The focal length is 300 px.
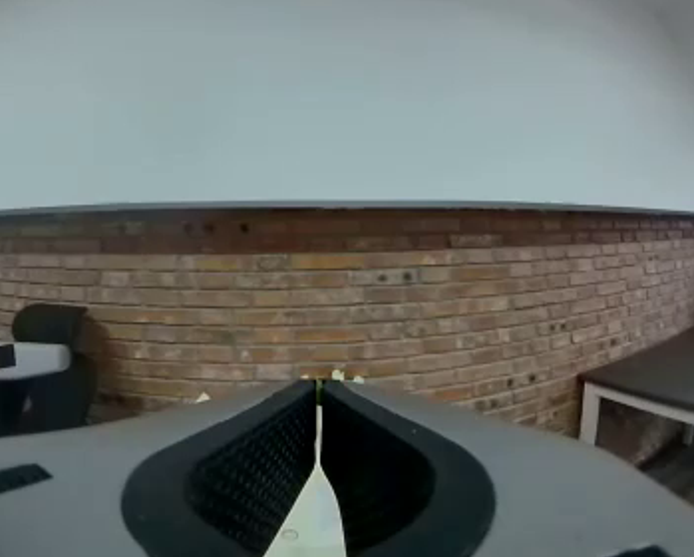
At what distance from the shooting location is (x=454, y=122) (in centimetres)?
89.5

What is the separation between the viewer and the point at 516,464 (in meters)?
0.057

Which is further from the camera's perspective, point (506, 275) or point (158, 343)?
point (506, 275)

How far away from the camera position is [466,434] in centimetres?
7.2

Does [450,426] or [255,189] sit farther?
[255,189]

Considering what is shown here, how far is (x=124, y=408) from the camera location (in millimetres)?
854

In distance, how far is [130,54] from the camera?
2.404 feet

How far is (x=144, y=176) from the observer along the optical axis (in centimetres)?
75.0

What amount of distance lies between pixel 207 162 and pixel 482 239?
95.7cm

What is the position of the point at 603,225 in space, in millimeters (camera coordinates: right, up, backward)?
(1171, 199, -1140)

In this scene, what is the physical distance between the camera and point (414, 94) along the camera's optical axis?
0.879 metres

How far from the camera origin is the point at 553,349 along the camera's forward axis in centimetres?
107.3

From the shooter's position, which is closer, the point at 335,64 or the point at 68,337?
the point at 68,337

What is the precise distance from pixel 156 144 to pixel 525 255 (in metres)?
1.343

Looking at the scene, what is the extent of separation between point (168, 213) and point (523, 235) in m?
1.294

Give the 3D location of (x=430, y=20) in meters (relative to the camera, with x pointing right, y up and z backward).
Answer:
(0.346, 0.986, -0.904)

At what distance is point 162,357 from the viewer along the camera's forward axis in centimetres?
88.0

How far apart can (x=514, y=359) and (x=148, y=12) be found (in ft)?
6.259

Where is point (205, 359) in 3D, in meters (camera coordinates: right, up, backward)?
(-0.442, -0.265, -0.902)

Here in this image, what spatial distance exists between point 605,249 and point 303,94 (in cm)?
141.8

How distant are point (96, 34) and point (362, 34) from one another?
1045mm
